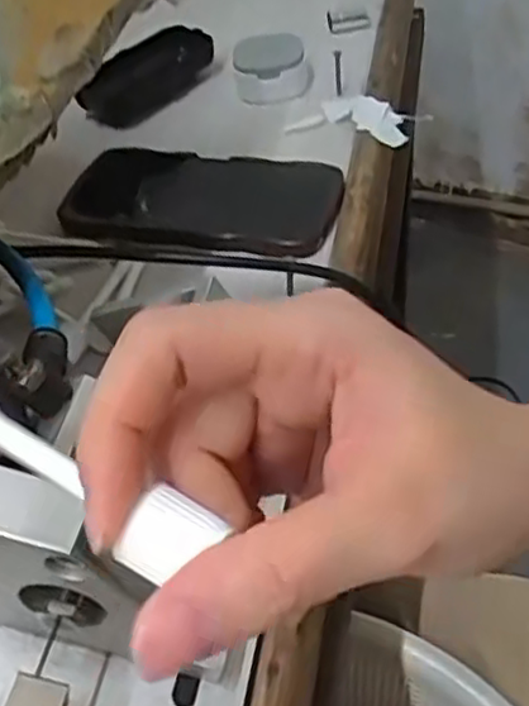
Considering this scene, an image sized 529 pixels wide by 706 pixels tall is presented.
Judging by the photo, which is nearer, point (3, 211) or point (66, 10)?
point (66, 10)

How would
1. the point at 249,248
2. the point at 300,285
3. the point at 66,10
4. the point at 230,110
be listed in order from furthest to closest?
the point at 230,110 → the point at 249,248 → the point at 300,285 → the point at 66,10

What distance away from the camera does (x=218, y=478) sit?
0.594ft

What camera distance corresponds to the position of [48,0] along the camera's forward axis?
0.363 metres

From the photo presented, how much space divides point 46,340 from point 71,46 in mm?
141

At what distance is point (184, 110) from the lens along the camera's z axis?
587 millimetres

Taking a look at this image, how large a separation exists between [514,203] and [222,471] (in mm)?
1459

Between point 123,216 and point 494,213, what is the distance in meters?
1.206

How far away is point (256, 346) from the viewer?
0.172 metres

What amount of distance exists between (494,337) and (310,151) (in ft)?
3.526

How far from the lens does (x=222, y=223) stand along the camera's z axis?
0.464 meters

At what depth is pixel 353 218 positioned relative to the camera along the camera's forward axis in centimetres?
46.4

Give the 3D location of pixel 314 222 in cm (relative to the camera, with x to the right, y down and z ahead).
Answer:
(2.9, -7.6, 45.9)

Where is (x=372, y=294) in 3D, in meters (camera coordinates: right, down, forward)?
(0.057, -0.031, 0.422)

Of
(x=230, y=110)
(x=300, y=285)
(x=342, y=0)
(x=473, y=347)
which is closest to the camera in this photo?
(x=300, y=285)

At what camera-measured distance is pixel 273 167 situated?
1.632 feet

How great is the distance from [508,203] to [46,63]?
133.2cm

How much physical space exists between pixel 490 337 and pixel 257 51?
1.050 meters

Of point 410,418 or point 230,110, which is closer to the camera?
point 410,418

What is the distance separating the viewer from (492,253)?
1578 mm

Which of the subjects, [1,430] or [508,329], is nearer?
[1,430]

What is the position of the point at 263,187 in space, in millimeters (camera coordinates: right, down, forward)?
(0, -99, 478)

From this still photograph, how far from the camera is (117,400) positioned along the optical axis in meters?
0.163
